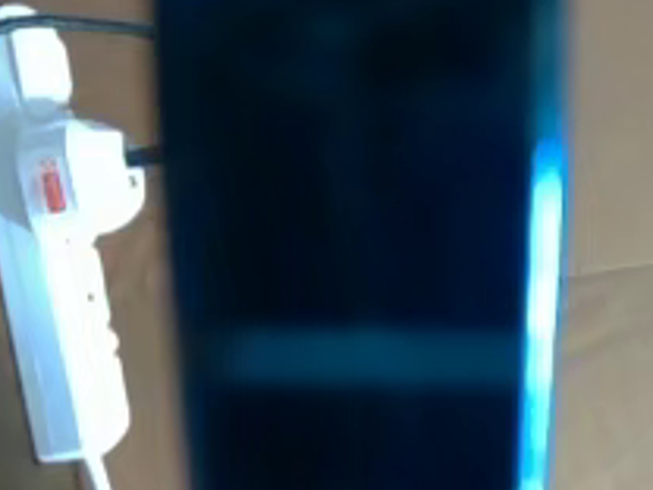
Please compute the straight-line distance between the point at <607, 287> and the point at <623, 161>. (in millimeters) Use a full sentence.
A straight line from the point at <607, 287> to the point at <623, 161> would be 105 mm long.
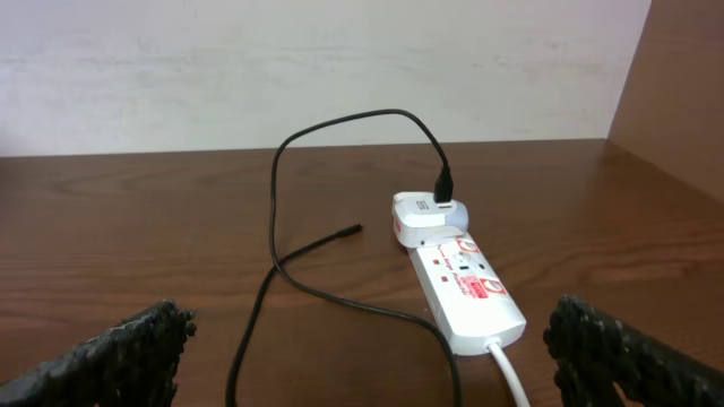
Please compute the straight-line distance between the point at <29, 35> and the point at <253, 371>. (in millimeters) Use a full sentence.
A straight line from the point at <29, 35> to the point at <253, 371> would be 524 mm long.
